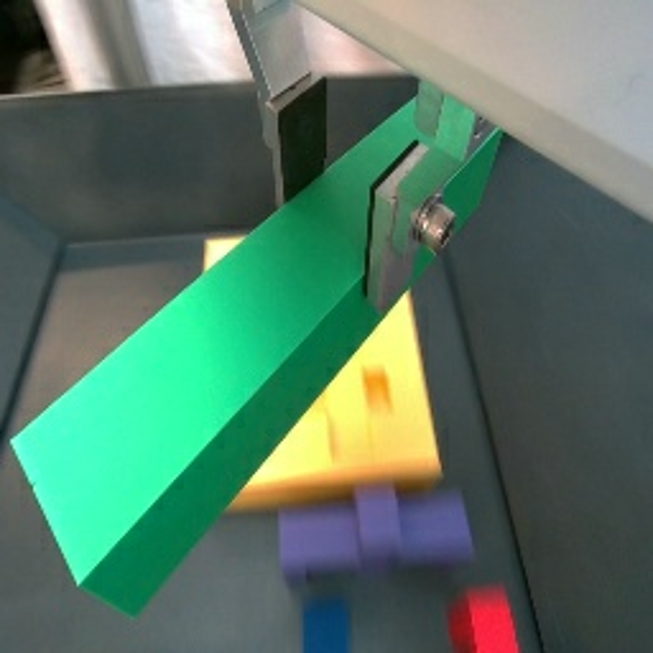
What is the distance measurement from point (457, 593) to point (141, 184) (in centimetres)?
50.7

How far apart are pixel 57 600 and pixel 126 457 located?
355mm

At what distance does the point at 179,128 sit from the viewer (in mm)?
481

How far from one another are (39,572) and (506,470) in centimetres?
45.7

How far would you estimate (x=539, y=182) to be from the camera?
1.473ft

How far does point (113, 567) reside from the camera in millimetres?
100

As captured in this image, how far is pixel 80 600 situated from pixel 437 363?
1.326 feet

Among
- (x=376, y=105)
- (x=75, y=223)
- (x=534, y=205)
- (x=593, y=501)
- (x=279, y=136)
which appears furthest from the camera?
(x=75, y=223)

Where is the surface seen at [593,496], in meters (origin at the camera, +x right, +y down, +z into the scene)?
(0.232, 0.108, 0.334)

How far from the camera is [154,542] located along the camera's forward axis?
0.11 meters

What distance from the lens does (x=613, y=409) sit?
338 mm

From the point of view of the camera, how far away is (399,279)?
14.6cm

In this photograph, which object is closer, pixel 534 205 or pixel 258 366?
pixel 258 366

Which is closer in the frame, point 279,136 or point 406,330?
point 279,136

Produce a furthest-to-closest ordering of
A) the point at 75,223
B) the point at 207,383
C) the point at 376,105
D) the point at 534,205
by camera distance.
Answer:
the point at 75,223 > the point at 376,105 > the point at 534,205 > the point at 207,383

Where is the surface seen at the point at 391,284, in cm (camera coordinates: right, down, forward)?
(2.6, -1.1, 14.4)

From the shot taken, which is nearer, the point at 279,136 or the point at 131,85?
the point at 279,136

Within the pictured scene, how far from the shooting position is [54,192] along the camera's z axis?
0.51 m

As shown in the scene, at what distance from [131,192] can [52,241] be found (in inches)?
5.10

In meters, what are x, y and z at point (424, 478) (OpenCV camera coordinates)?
(0.098, 0.106, 0.369)

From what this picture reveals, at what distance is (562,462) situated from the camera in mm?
358

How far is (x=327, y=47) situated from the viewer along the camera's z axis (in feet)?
1.79

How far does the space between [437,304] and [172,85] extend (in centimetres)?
37.5
